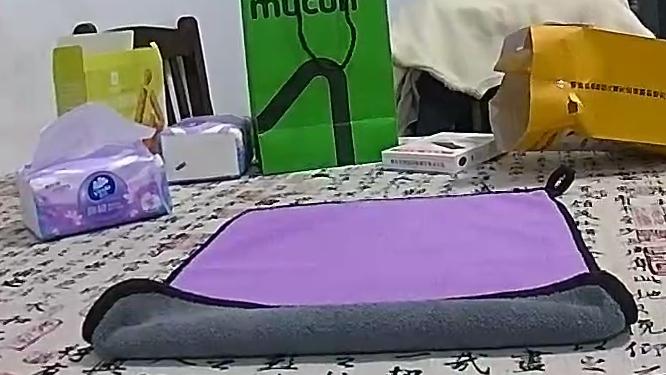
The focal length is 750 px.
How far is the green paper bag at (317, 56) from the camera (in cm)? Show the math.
Real size ≈ 17.2 cm
Edge pixels: (246, 63), (389, 50)
Apparent size = √((389 - 246)² + (63 - 50)²) = 144 px
Distance = focal length · real size / apparent size = 750 · 17.2 / 144 = 89.6 cm
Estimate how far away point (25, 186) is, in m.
0.669
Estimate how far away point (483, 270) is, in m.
0.475
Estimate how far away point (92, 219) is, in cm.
67.7
